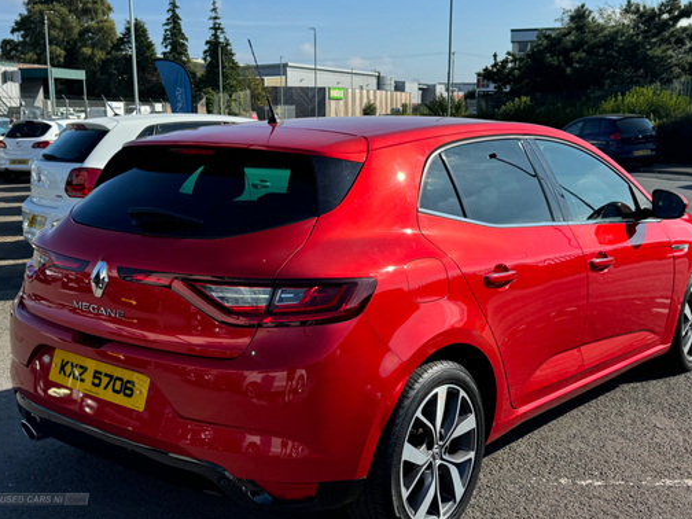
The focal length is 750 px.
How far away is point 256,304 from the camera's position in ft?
8.12

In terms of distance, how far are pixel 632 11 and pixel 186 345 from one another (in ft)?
152

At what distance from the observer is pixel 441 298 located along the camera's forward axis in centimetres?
282

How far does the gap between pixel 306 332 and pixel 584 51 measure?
131ft

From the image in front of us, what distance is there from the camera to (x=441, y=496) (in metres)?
3.01

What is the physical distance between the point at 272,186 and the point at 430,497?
1.35 meters

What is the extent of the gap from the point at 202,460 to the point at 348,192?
1.08 m

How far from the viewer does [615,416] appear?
14.1 ft

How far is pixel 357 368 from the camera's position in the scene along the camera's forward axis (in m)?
2.50

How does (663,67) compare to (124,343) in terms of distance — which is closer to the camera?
(124,343)

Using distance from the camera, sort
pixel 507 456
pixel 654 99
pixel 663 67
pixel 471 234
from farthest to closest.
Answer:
pixel 663 67
pixel 654 99
pixel 507 456
pixel 471 234

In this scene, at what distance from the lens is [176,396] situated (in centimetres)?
254

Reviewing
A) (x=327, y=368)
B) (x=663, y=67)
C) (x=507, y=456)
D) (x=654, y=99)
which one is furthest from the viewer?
(x=663, y=67)

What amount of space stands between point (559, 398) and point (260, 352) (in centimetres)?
184

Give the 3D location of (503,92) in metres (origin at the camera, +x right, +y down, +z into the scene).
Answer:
(9.00, -9.55, 43.01)

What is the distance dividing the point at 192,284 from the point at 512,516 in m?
1.70

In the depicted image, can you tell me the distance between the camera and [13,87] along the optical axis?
55.0 metres

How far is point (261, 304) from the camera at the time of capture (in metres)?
2.47

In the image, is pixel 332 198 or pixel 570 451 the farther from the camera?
pixel 570 451

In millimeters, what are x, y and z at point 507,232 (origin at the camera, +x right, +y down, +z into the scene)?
(709, -118, 3304)

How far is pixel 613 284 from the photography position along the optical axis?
3.88 meters

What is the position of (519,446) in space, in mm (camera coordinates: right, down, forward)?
(896, 967, 3874)

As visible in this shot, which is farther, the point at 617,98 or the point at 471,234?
the point at 617,98
